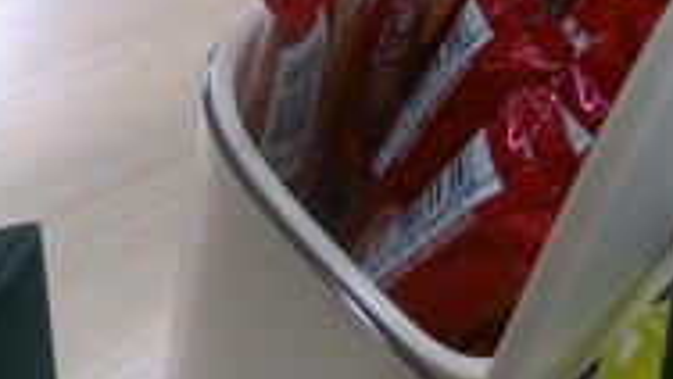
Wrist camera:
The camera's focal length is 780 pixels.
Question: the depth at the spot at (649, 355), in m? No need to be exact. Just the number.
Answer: 0.13

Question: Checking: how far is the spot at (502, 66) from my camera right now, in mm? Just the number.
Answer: 123

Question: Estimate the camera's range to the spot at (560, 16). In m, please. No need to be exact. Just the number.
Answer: 0.18

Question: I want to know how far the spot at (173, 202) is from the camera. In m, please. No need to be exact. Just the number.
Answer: 0.28

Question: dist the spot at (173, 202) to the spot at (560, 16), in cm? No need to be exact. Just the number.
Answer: 15

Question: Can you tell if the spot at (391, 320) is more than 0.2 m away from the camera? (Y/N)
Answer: N.

